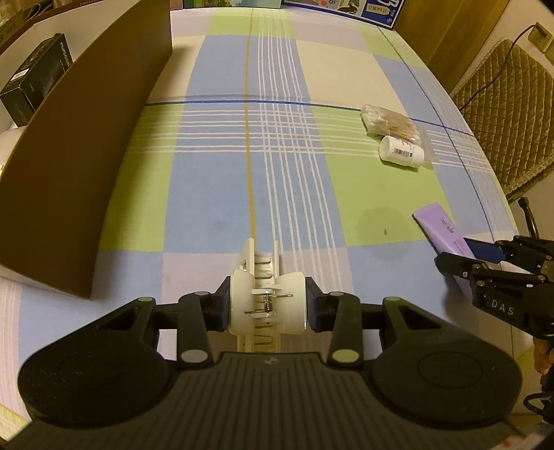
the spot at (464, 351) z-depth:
2.0 in
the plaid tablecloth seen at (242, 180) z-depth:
8.7 in
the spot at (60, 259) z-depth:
4.8 in
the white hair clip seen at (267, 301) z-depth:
5.2 in
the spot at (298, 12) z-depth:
16.3 in
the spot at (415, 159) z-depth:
9.6 in
